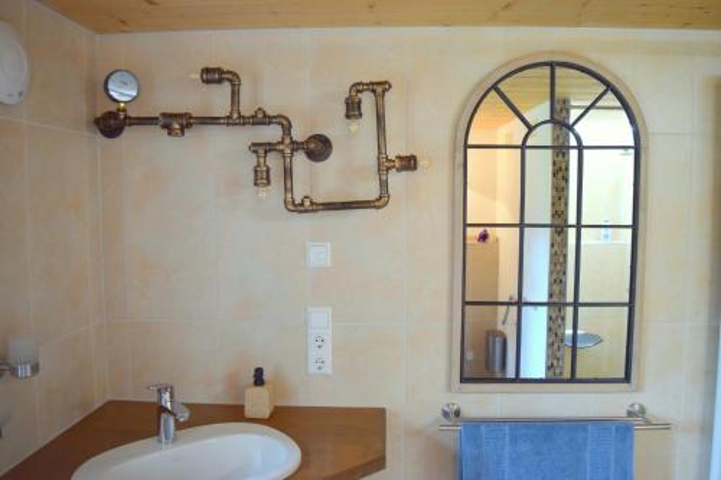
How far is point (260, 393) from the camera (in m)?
1.401
